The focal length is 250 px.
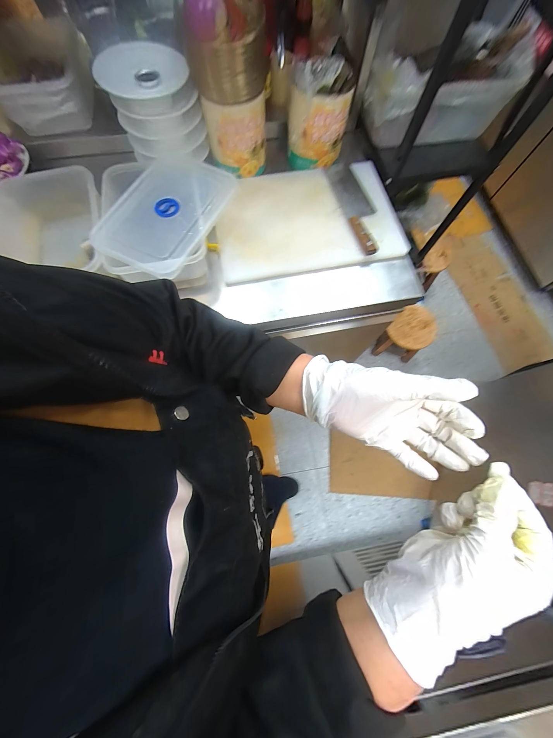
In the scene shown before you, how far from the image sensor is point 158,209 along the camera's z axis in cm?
53.9

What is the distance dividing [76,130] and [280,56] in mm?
595

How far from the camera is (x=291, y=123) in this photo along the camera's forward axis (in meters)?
0.629

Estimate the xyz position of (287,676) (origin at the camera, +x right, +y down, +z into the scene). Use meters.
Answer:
(0.009, 0.250, 0.201)

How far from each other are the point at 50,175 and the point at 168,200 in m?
0.297

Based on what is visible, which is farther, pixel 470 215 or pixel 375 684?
pixel 470 215

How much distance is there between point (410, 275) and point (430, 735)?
2.856ft

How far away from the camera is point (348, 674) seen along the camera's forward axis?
0.590 ft

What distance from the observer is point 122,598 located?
14.4cm

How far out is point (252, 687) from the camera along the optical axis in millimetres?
207

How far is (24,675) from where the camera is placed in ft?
0.362

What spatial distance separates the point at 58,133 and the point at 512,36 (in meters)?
1.258

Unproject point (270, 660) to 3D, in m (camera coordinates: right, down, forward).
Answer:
(-0.005, 0.257, 0.219)

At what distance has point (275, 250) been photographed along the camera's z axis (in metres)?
0.629

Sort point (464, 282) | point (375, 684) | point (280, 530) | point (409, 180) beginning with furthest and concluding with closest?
point (464, 282), point (280, 530), point (409, 180), point (375, 684)

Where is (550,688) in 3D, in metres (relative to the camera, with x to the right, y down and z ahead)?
(0.480, 0.558, 0.433)

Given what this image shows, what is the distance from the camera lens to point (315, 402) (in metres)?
0.246

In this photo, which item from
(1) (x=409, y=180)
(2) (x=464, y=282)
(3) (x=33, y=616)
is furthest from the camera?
(2) (x=464, y=282)

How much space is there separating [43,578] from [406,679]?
0.239 meters

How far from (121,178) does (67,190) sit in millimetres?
126

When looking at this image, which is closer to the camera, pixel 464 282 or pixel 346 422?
pixel 346 422

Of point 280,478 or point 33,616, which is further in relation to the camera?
point 280,478

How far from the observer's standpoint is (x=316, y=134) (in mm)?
630
